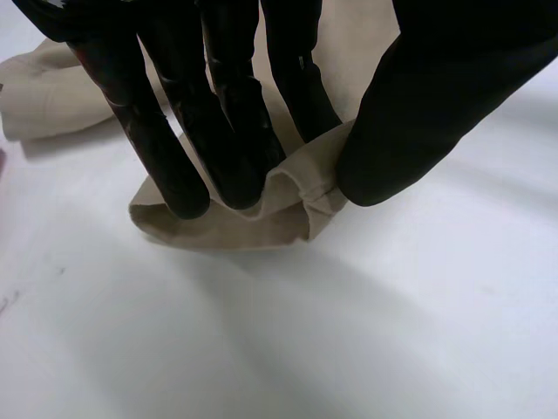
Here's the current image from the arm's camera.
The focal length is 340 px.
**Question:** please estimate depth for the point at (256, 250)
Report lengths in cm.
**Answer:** 23.4 centimeters

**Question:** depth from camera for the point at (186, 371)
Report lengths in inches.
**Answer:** 8.3 inches

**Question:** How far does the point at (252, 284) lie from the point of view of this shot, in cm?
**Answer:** 22.6 centimeters

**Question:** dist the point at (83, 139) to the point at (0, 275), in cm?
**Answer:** 13.9 centimeters

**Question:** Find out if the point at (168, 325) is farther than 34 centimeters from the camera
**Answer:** No

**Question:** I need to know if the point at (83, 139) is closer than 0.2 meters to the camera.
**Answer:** No

